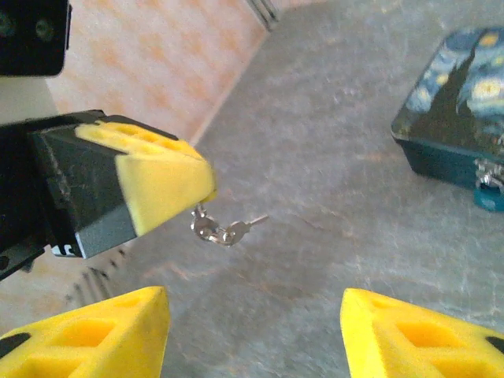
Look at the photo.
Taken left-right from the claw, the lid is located 171 mm to the right.
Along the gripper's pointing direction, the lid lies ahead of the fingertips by 197 mm.
